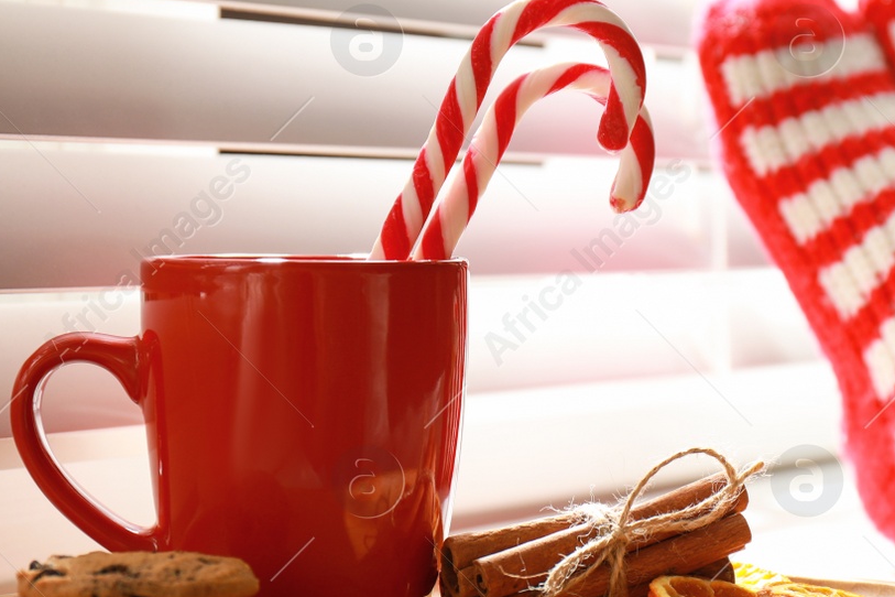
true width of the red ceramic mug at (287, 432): 0.089 metres
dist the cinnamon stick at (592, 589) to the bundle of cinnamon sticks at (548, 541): 0.016 metres
